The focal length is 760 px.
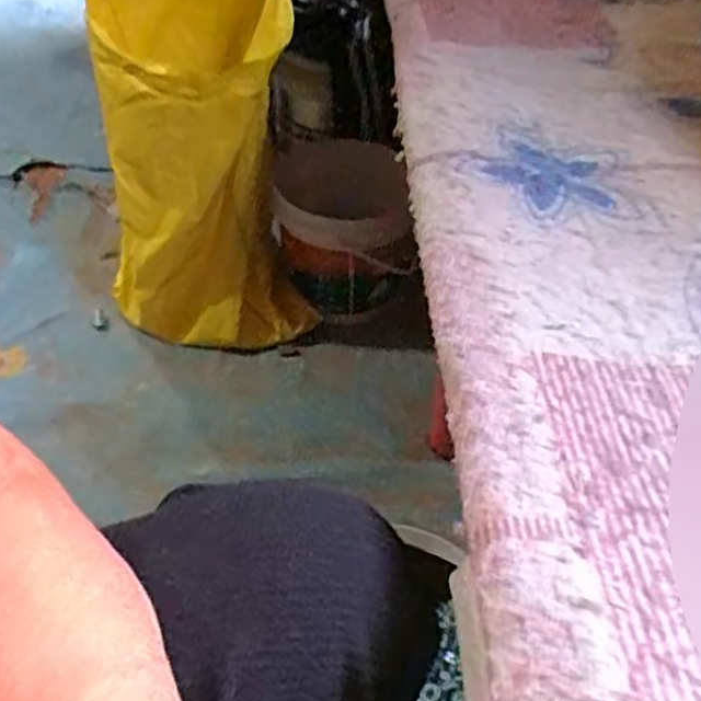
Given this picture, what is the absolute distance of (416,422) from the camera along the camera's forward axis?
1.020m

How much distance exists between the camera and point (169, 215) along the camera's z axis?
93.3 cm

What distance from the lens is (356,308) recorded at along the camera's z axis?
42.20 inches

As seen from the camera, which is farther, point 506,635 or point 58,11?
point 58,11

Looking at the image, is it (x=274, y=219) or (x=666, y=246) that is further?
(x=274, y=219)

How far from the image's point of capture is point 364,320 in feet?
3.512

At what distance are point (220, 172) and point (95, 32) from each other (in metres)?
0.204

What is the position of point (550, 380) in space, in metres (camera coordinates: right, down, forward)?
(0.092, 0.014, 0.349)

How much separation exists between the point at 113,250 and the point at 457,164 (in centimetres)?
78.8

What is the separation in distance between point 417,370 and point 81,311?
1.596 feet

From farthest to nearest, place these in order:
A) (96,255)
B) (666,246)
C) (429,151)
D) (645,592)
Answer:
(96,255) > (429,151) > (666,246) > (645,592)

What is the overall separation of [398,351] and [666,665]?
80.5 centimetres

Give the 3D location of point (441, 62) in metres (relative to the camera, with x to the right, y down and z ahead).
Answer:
(0.075, -0.236, 0.619)

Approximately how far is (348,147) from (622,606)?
944mm

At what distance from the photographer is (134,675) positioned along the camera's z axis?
241 millimetres

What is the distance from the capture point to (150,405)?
968mm

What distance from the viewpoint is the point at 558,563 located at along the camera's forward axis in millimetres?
277

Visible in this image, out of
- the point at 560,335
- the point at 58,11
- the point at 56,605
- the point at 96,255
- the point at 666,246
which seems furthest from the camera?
the point at 58,11

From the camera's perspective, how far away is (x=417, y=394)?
101.8cm

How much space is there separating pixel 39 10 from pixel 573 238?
1.679 metres

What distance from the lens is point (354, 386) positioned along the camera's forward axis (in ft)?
3.484

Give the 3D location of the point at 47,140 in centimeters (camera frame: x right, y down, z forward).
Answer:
(-55.1, -38.2, 139.5)

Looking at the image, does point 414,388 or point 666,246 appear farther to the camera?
point 414,388
